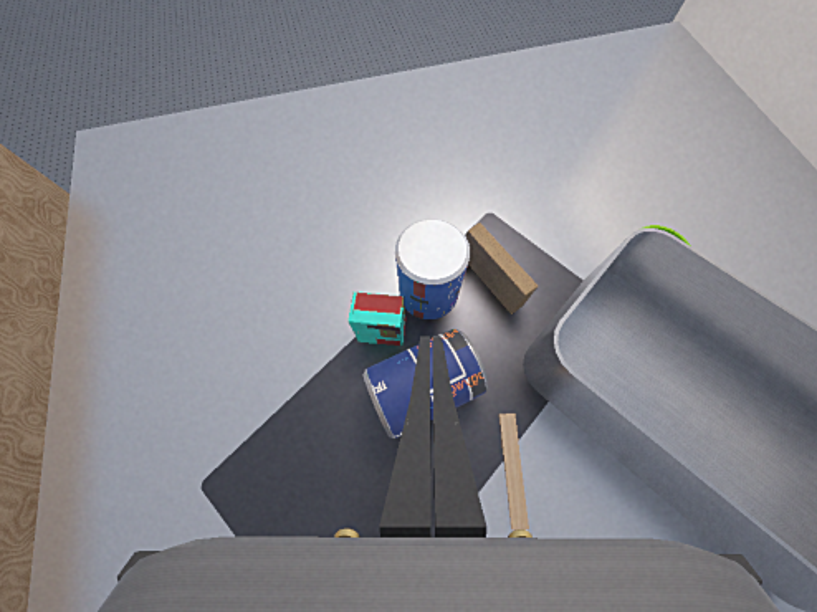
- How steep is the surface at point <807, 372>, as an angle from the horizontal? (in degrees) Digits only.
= 90
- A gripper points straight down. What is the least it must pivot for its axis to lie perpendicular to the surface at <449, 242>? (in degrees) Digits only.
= 0
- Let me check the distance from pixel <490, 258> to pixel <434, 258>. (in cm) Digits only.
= 9.0
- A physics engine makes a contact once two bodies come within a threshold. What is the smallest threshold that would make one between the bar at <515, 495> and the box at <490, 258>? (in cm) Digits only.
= 11.7
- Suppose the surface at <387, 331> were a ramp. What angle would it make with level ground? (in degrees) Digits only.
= 88
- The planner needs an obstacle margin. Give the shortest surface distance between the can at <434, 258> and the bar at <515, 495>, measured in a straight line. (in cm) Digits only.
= 12.7
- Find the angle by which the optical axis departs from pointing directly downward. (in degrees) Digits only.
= 21
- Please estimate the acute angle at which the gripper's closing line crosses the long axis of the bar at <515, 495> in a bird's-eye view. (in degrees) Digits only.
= 88
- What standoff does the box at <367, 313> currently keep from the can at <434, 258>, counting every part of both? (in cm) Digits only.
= 0.9
